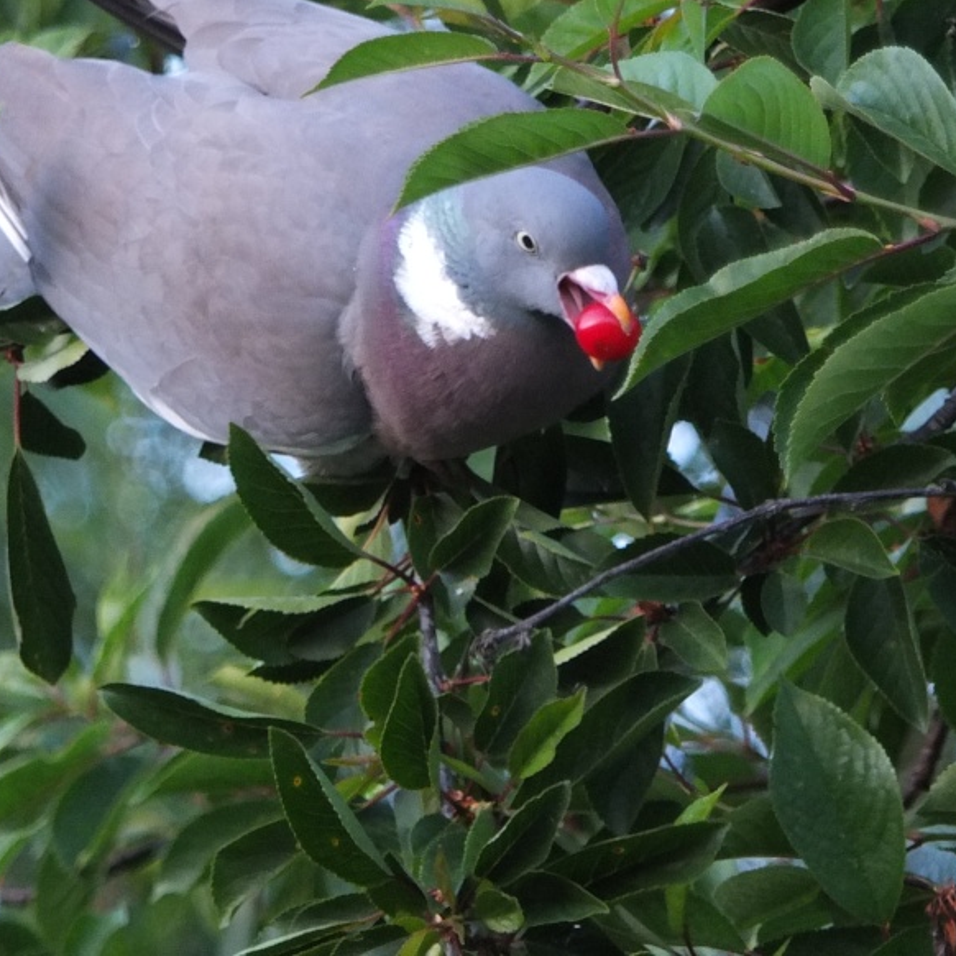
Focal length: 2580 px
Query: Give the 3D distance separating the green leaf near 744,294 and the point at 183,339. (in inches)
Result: 10.9 inches.
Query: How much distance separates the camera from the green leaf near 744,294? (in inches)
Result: 24.4 inches.
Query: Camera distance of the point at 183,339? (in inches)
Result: 33.6 inches.
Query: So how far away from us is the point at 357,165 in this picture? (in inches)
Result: 32.6 inches.
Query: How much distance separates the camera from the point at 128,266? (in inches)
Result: 34.0 inches.
